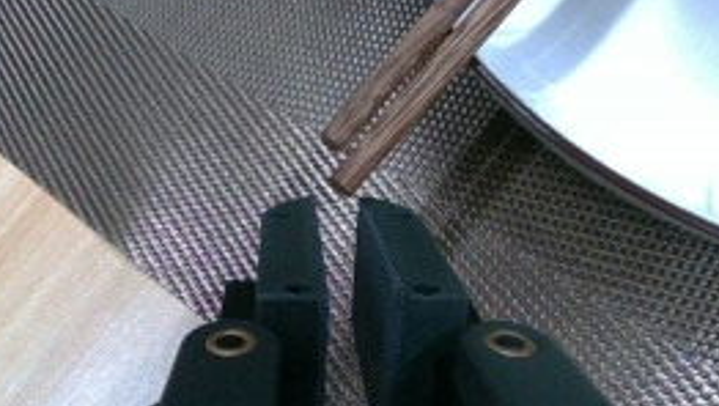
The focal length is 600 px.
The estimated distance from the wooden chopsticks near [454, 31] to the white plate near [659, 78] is 0.061 m.
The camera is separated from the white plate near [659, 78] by 0.133 m.
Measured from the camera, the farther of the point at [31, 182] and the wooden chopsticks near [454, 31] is the point at [31, 182].
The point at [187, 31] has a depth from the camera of 0.156 m.
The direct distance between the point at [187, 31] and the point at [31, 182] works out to 0.057 m.
